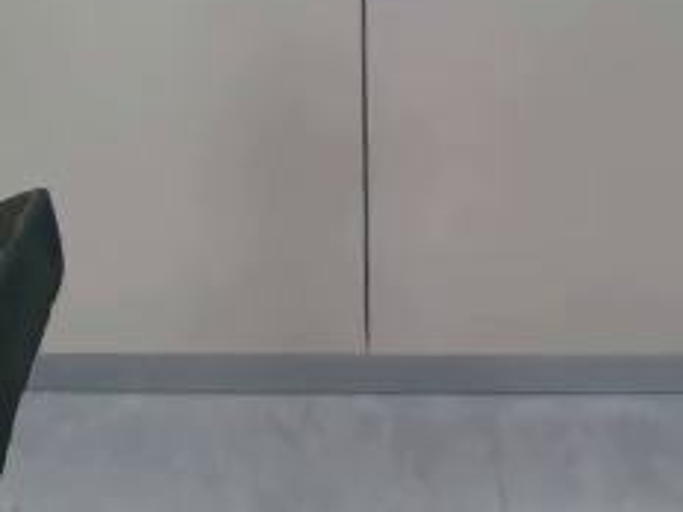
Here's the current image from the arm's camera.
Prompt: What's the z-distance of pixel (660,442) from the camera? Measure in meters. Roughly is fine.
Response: Approximately 0.98 m.

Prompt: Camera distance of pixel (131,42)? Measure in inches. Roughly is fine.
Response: About 28 in from the camera.

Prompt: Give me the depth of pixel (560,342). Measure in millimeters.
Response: Pixel (560,342) sits about 920 mm away.

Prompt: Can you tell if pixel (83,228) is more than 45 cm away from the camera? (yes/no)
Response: yes

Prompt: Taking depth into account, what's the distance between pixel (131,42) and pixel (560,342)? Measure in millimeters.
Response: 481 mm or so.

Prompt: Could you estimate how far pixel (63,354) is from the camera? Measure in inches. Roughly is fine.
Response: Roughly 39 in.

